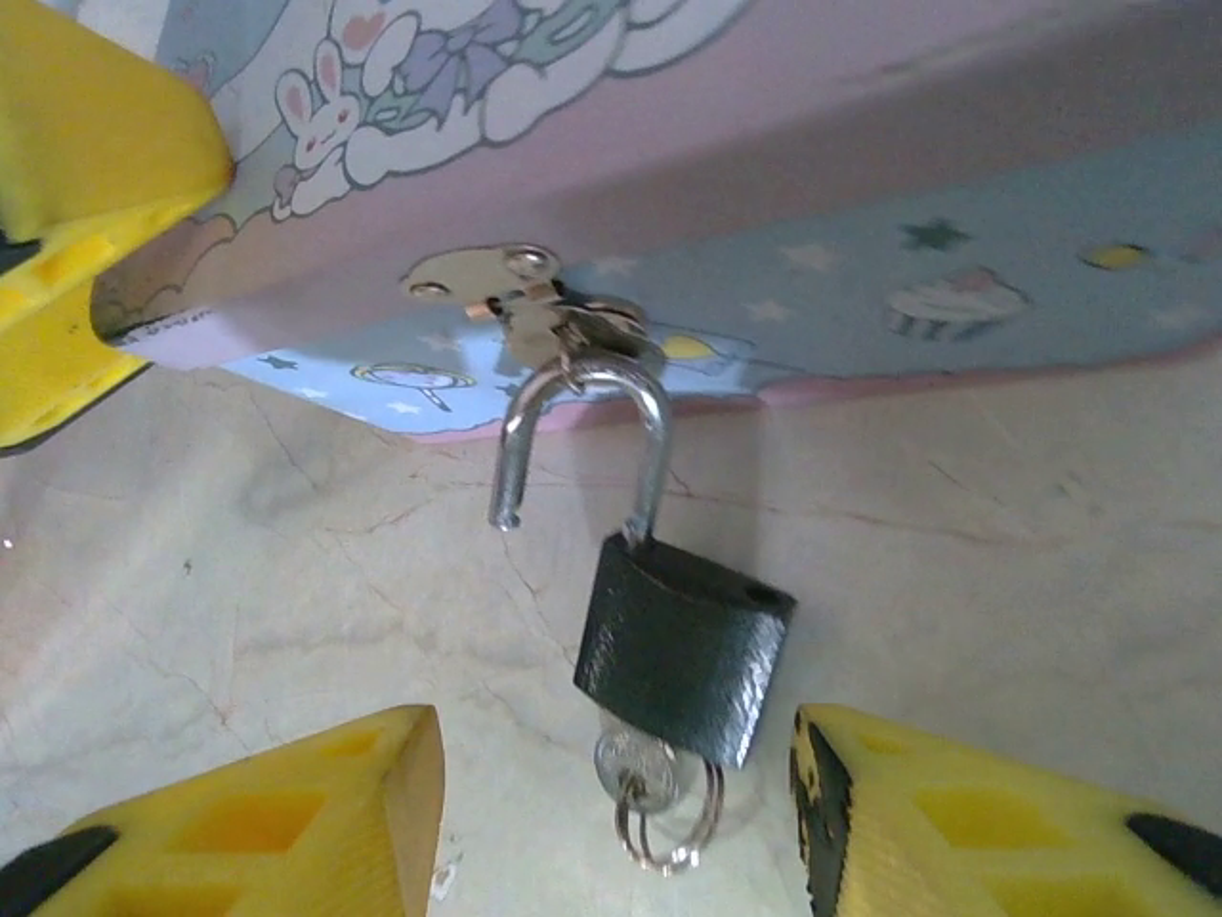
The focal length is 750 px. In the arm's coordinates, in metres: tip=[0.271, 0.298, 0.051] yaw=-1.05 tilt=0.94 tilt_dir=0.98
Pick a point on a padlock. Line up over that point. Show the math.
Padlock: pixel (682, 650)
Going straight down, the gripper lands at: (698, 742)
Offset right in the picture ~ 0.000 m
Offset up in the picture ~ 0.013 m
Picture right, in the arm's axes = (cos(yaw), sin(yaw)) = (cos(-1.05), sin(-1.05)) = (0.498, -0.867)
Picture up, in the arm's axes = (-sin(yaw), cos(yaw)) = (0.867, 0.498)
Move = offset right * picture right + offset up * picture up = 0.000 * (0.498, -0.867) + 0.013 * (0.867, 0.498) = (0.011, 0.006) m
New position = tip + move = (0.271, 0.298) + (0.011, 0.006) = (0.282, 0.304) m
Length of the move = sqrt(0.011**2 + 0.006**2) = 0.013 m
Lined up before moving (within 0.02 m)? 0.013 < 0.02, so yes
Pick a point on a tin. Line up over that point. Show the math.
Tin: pixel (858, 172)
Going straight down, the gripper lands at: (698, 742)
Offset right in the picture ~ 0.043 m
Offset up in the picture ~ 0.048 m
Picture right, in the arm's axes = (cos(yaw), sin(yaw)) = (cos(-1.05), sin(-1.05)) = (0.498, -0.867)
Picture up, in the arm's axes = (-sin(yaw), cos(yaw)) = (0.867, 0.498)
Move = offset right * picture right + offset up * picture up = 0.043 * (0.498, -0.867) + 0.048 * (0.867, 0.498) = (0.063, -0.013) m
New position = tip + move = (0.271, 0.298) + (0.063, -0.013) = (0.334, 0.285) m
Length of the move = sqrt(0.063**2 + (-0.013)**2) = 0.064 m
Lined up before moving (within 0.02 m)? 0.064 >= 0.02, so no
